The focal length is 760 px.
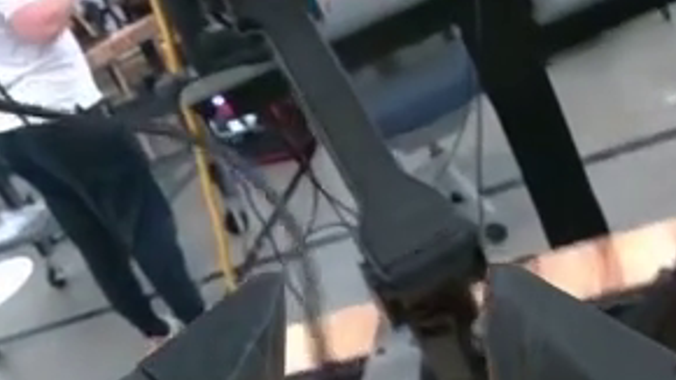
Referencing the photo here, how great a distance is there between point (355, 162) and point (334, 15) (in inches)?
17.35

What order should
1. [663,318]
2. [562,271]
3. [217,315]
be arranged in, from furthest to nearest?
1. [562,271]
2. [663,318]
3. [217,315]

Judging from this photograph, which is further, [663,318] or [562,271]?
[562,271]

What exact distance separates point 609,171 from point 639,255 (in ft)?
5.415

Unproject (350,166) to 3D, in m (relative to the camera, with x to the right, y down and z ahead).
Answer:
(0.009, -0.017, 0.543)

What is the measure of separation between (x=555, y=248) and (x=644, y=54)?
2.194 metres

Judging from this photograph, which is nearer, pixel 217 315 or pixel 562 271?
pixel 217 315

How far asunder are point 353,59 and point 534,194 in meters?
0.290

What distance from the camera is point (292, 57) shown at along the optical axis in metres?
0.561

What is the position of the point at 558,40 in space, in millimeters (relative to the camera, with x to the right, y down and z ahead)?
(252, -171, 861)

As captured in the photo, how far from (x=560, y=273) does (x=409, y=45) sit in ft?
1.120

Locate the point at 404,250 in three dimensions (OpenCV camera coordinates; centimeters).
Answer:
(4.6, 4.2, 52.9)

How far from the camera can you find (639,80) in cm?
269.9

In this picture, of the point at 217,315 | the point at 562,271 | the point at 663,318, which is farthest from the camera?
the point at 562,271

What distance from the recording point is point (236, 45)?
0.917m

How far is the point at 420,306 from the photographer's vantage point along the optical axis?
56.6 cm

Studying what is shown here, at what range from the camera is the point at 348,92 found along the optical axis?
55.5cm

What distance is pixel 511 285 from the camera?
100 mm

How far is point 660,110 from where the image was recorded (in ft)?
7.925

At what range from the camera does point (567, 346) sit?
0.082 meters

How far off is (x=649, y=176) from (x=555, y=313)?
2157mm

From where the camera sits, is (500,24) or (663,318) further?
(500,24)

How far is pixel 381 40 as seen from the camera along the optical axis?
2.885ft
